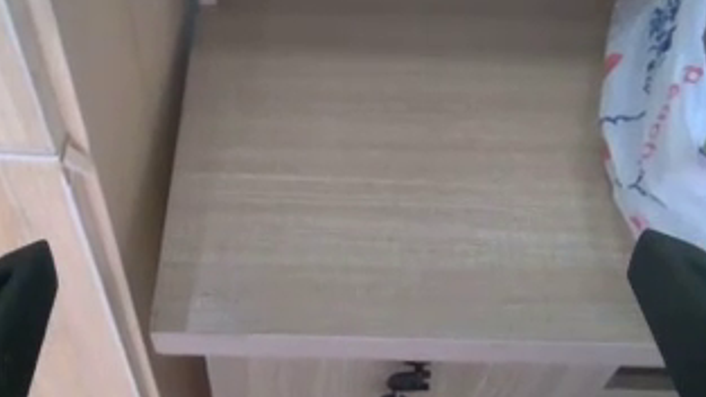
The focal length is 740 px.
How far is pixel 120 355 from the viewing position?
532mm

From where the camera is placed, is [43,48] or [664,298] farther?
[43,48]

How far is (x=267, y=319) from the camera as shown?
446 millimetres

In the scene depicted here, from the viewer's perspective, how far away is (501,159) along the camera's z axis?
1.809 ft

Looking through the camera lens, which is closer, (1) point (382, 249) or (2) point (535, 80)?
(1) point (382, 249)

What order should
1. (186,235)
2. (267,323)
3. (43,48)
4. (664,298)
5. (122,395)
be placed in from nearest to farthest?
(664,298), (43,48), (267,323), (186,235), (122,395)

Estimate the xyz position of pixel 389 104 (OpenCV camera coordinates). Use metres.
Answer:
(0.024, -0.067, 0.577)

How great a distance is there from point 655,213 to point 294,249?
8.51 inches

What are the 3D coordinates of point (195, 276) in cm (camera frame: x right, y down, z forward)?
(-9.9, 4.9, 46.1)

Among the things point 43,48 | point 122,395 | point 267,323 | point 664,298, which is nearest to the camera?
point 664,298

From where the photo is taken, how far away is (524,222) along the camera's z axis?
0.52 metres

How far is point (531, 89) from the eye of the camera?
1.982 feet

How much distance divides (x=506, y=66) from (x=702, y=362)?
20.62 inches

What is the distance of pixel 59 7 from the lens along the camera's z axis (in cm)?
34.0

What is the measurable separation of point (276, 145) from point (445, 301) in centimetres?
16.6

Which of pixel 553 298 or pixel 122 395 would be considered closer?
pixel 553 298

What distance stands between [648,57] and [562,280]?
0.550ft

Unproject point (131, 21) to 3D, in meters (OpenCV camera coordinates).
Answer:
(-0.137, -0.108, 0.468)

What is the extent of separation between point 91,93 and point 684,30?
0.36 meters

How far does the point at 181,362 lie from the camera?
2.255ft

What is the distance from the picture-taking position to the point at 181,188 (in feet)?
1.66

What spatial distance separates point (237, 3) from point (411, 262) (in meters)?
0.29

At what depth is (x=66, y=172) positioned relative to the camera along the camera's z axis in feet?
1.27
